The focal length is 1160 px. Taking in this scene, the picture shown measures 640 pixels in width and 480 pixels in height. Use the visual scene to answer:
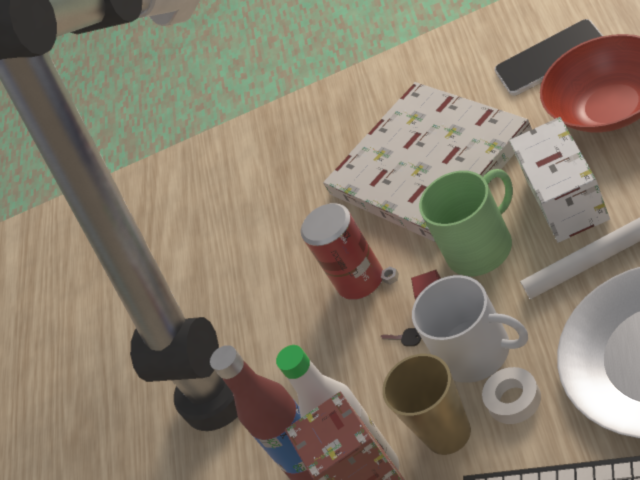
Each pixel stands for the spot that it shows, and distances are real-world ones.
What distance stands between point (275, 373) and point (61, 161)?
0.407 m

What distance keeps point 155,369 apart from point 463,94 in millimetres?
606

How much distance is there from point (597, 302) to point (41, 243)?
0.921 meters

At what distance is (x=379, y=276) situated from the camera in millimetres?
1476

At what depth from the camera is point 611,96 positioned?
59.98 inches

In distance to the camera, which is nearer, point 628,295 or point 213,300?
point 628,295

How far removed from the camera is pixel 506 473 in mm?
1222

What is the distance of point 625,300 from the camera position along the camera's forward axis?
130.4cm

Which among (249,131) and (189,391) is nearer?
(189,391)

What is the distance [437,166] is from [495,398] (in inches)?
14.90

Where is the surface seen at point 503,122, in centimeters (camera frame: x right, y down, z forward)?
(24.4, -15.6, 154.3)

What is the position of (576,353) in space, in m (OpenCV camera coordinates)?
(0.284, 0.125, 1.282)

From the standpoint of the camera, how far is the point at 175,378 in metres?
1.380

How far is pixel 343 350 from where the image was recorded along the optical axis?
144.0 cm

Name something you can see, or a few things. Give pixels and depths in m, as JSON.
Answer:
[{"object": "mug", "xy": [474, 234], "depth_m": 1.375}, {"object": "bowl", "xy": [595, 84], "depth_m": 1.547}]

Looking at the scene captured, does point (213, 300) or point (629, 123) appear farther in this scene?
point (213, 300)

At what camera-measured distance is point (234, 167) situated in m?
1.758

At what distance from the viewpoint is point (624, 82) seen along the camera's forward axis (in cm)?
152.9
